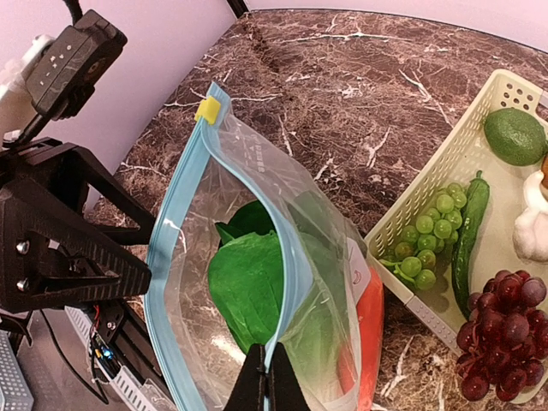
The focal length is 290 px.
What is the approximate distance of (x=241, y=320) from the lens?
163mm

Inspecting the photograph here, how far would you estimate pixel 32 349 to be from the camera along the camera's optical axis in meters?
0.469

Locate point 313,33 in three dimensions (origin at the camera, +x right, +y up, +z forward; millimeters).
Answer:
(96, 346, 516)

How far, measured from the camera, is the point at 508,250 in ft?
0.801

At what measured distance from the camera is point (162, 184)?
0.492m

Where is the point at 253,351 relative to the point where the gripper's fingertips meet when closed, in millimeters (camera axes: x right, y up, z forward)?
(-5, 6, -9)

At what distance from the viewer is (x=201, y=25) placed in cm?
64.3

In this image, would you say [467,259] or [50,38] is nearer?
[50,38]

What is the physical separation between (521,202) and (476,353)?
0.698 ft

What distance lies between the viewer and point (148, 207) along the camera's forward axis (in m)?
0.482

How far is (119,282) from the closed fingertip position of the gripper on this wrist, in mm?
76

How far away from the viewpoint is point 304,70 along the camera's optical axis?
477 millimetres

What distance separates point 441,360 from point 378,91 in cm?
37.0

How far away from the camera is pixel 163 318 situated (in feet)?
0.489

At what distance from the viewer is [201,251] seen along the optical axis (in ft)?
0.533

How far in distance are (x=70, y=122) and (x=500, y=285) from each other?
698 millimetres

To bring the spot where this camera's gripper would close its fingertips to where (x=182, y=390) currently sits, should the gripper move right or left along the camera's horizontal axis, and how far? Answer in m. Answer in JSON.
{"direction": "left", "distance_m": 0.047}

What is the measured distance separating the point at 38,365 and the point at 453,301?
76.8 centimetres

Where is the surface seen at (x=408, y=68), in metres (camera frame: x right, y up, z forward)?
(0.227, 0.218, 0.395)

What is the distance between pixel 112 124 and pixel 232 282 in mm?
557

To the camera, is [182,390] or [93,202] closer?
[182,390]

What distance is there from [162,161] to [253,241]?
42.4 centimetres

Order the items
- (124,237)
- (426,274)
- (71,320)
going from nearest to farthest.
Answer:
(124,237)
(426,274)
(71,320)

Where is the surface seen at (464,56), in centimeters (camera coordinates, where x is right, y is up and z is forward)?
(32.7, 24.7, 36.4)

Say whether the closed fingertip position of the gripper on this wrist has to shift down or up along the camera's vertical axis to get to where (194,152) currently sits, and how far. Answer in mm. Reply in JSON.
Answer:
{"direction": "up", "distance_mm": 78}

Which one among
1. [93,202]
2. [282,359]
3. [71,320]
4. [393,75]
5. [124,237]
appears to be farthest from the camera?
[93,202]
